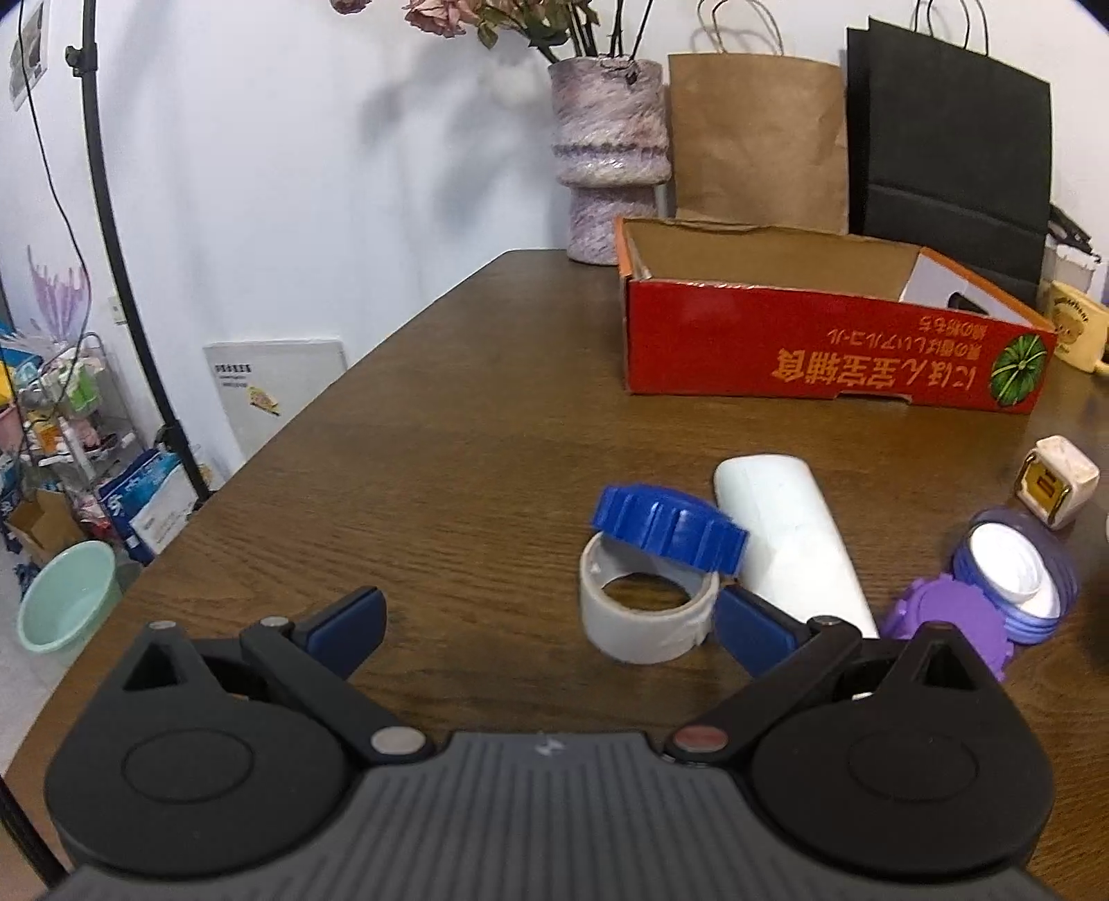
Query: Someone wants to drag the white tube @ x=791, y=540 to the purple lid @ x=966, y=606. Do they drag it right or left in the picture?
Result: right
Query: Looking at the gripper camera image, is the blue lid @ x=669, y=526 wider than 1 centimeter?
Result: yes
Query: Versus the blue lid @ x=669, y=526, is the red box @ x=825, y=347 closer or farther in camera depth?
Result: farther
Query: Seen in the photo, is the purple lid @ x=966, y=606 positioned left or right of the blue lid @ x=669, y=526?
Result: right
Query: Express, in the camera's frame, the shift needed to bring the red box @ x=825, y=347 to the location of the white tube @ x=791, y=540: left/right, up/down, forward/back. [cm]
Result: left: 7.1 centimeters / down: 9.4 centimeters / back: 9.2 centimeters
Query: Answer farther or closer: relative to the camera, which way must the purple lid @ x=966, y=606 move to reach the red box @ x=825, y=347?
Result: farther
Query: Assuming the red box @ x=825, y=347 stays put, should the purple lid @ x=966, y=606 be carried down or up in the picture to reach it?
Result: up
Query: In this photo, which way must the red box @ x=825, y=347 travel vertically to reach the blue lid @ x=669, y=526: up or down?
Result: down
